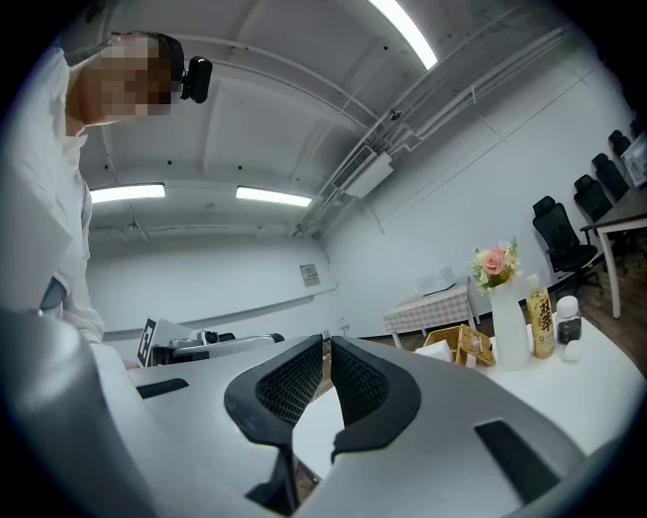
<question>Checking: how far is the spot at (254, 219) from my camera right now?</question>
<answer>292.3 centimeters</answer>
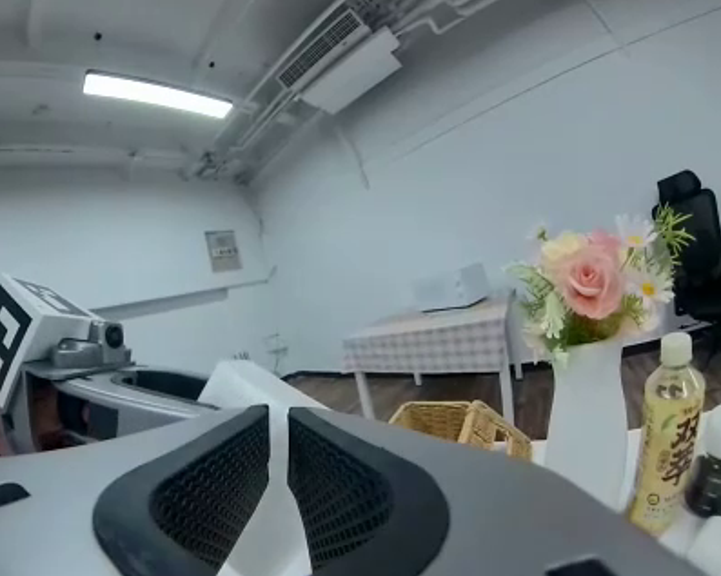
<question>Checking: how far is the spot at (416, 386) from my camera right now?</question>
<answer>263.8 centimeters</answer>
